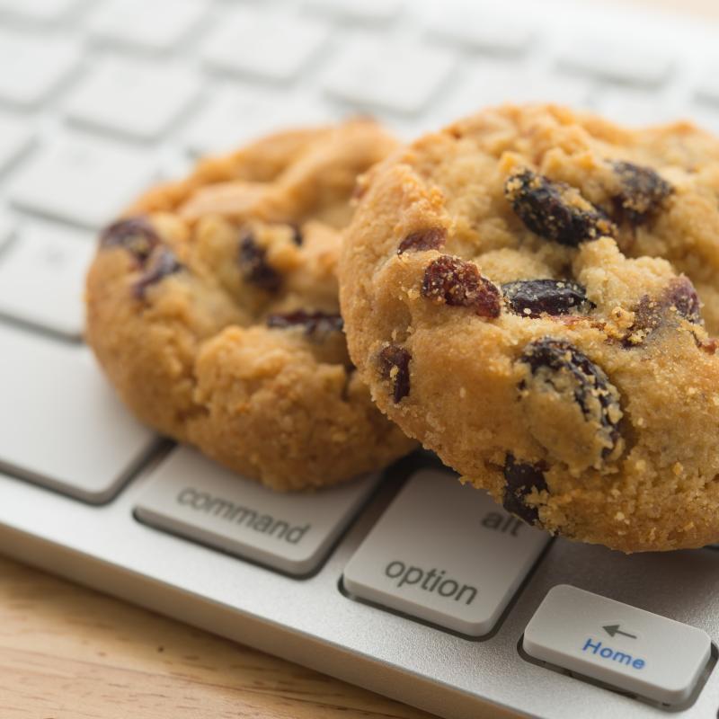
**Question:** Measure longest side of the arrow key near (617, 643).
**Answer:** 1.5 cm

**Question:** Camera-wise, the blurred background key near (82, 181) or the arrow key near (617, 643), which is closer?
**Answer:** The arrow key

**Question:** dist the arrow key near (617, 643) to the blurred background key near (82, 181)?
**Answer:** 9.8 cm

